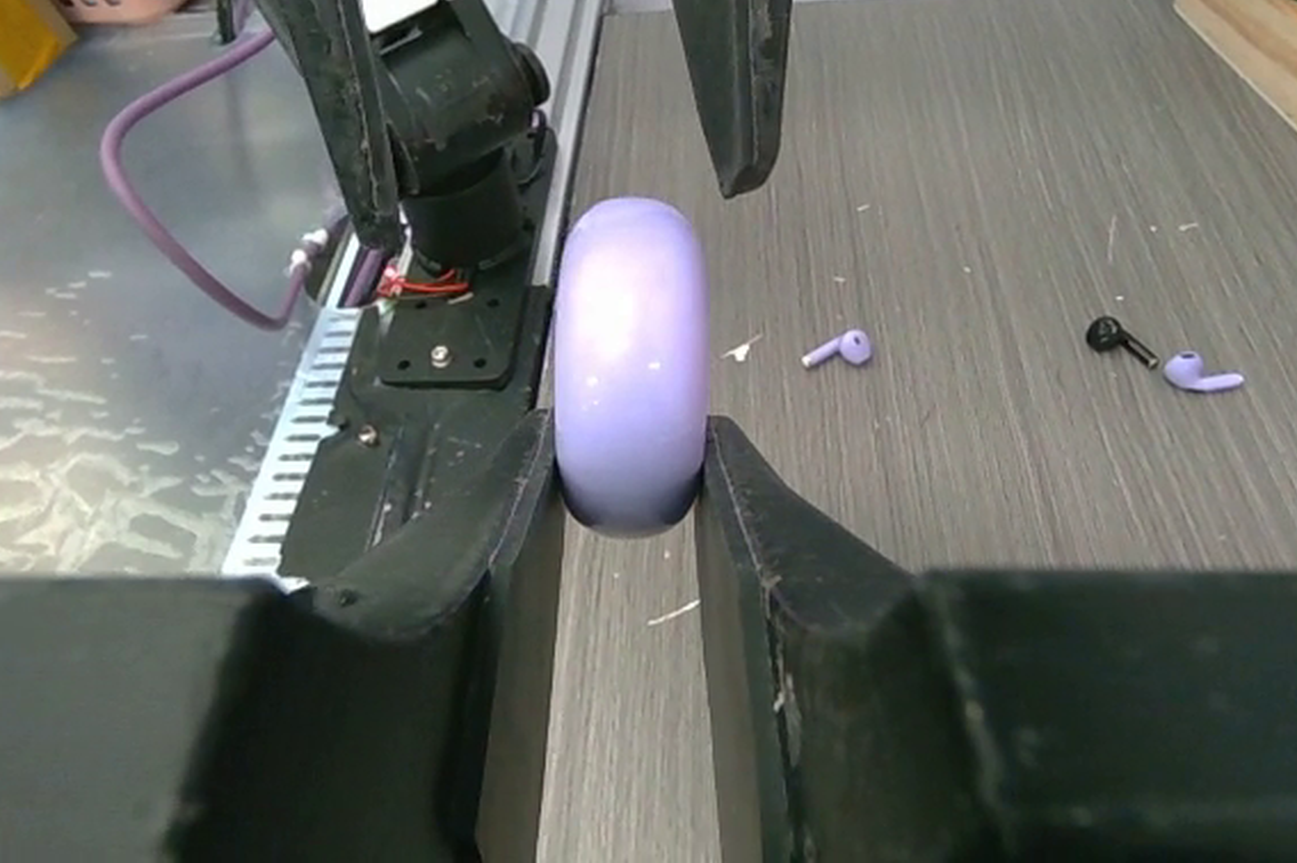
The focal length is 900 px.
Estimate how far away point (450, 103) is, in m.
0.394
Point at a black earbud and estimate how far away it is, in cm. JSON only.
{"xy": [1117, 336], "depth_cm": 41.6}
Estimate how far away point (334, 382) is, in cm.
46.1
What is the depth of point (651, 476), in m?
0.114
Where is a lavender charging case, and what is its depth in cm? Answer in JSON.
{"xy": [633, 361], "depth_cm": 11.2}
